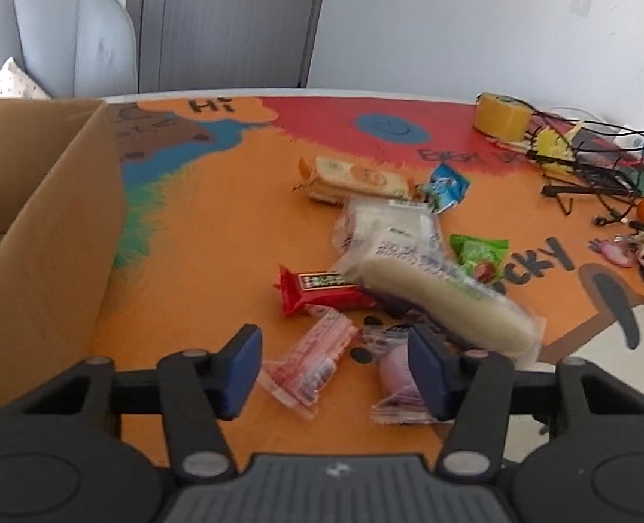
- Tell me: the green pack located at [480, 251] or the purple round pack located at [394, 377], which is nearer the camera?
- the purple round pack
- The red bar located at [322, 290] and the yellow tape roll located at [501, 117]: which is further from the camera?
- the yellow tape roll
- What is the depth value of the pink-red pack located at [313, 362]?
- roughly 20.8 centimetres
- Which is more close to camera, the spot at pixel [157, 259] or the cardboard box located at [43, 248]?
- the cardboard box located at [43, 248]
